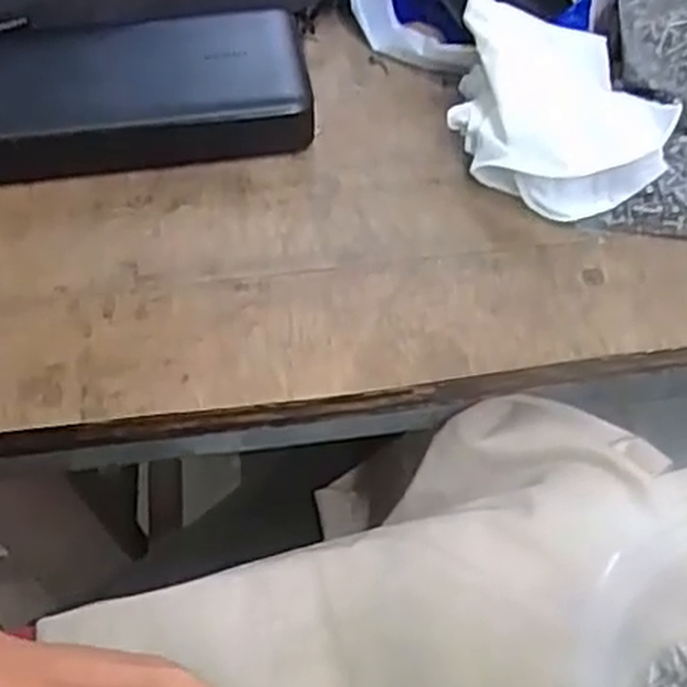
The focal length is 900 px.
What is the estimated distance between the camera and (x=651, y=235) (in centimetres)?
33.3

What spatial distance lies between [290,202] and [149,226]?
2.13 inches

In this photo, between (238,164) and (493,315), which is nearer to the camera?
(493,315)

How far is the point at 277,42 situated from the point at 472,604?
235 mm

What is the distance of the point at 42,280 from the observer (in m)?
0.325

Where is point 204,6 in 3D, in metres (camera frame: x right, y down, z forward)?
(-0.060, -0.146, 0.386)

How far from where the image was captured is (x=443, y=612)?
0.274 metres

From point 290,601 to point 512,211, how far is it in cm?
16.4

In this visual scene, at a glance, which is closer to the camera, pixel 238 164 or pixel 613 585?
pixel 613 585

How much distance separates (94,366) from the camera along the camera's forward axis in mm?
301

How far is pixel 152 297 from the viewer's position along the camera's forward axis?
31.8 centimetres

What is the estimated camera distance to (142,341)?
1.006ft

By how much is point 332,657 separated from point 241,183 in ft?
0.600

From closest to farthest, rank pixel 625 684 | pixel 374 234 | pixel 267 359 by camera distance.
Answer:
pixel 625 684
pixel 267 359
pixel 374 234

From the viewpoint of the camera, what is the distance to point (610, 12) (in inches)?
14.84

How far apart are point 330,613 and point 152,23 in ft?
0.826

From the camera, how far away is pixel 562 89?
0.335m

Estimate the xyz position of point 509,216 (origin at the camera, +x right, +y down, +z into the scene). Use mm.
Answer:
(63, -48, 339)

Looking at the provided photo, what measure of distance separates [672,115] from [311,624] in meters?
0.208

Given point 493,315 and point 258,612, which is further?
point 493,315

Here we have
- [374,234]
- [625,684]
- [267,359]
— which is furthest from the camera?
[374,234]

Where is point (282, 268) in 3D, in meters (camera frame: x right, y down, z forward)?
(-0.022, -0.027, 0.326)

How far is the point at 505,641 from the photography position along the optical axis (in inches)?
10.56
